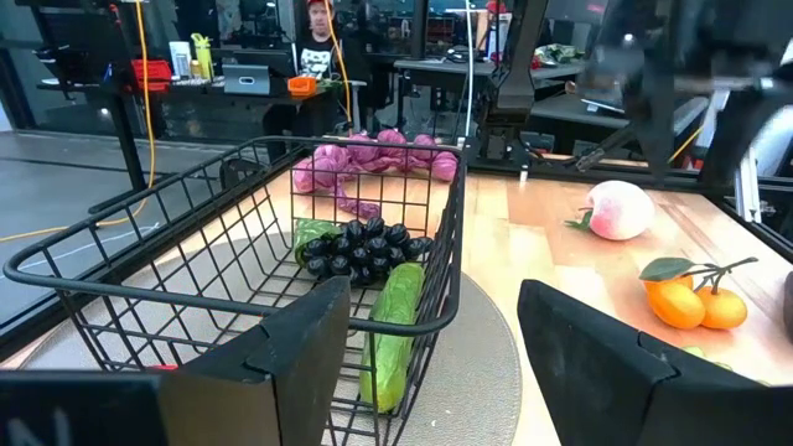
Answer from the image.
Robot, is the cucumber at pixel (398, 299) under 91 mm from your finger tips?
No
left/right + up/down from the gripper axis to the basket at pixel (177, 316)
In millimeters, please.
Left: 203 mm, down: 136 mm
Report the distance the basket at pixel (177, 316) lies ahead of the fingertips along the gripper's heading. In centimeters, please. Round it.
20 cm
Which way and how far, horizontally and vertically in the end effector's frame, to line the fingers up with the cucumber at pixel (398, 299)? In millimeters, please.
Left: 12 mm, down: 114 mm
